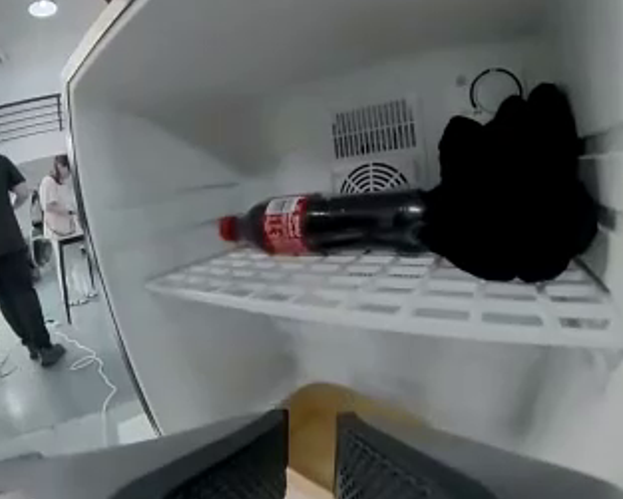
camera-to-pixel (488, 323) distance: 4.9 in
dist pixel (299, 185) to pixel (307, 124): 2.8 in
pixel (188, 233) depth: 12.6 in
